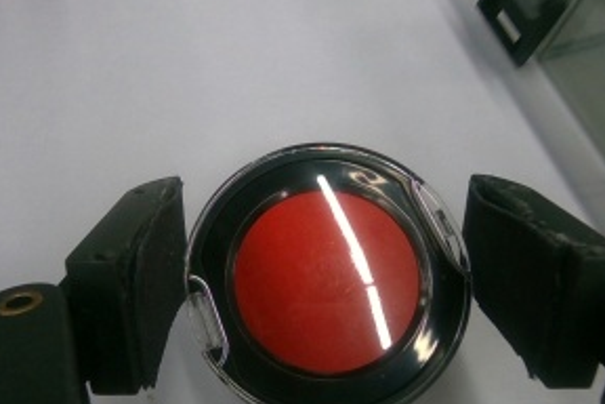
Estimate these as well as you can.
Looking at the picture, what's the actual width of the red button? In mm, please.
Close to 35 millimetres.
